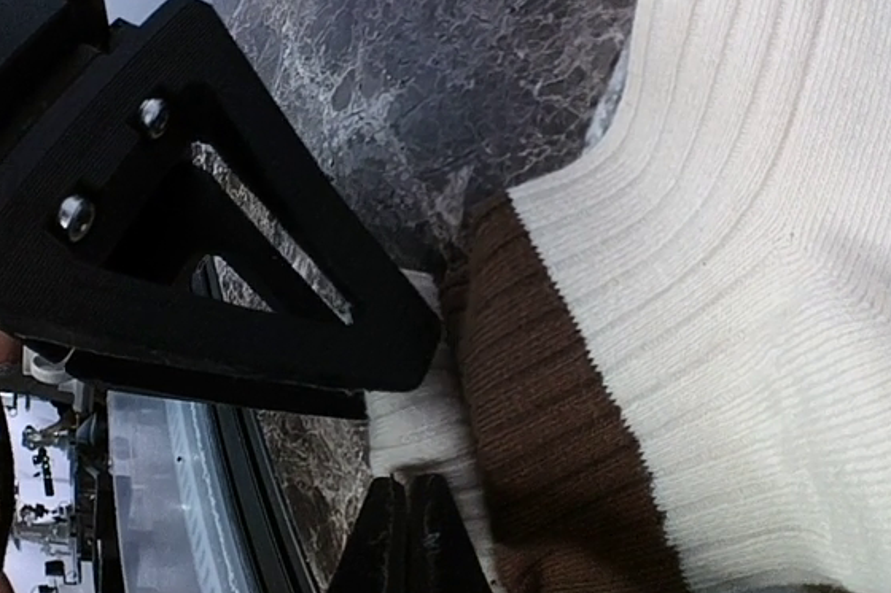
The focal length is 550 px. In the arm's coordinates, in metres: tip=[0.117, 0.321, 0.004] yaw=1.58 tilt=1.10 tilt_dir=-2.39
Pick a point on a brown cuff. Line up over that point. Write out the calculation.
Brown cuff: pixel (575, 517)
Spot straight below the gripper: (409, 499)
Offset right in the picture ~ 0.031 m
Offset up in the picture ~ 0.001 m
Picture right, in the arm's axes = (cos(yaw), sin(yaw)) = (cos(1.58), sin(1.58)) = (-0.009, 1.000)
Picture up, in the arm's axes = (-sin(yaw), cos(yaw)) = (-1.000, -0.009)
Move = offset right * picture right + offset up * picture up = 0.031 * (-0.009, 1.000) + 0.001 * (-1.000, -0.009) = (-0.001, 0.031) m
New position = tip + move = (0.117, 0.321) + (-0.001, 0.031) = (0.116, 0.352) m
Distance to move = sqrt((-0.001)**2 + 0.031**2) = 0.031 m
Already lined up (within 0.02 m)? 0.031 >= 0.02, so no
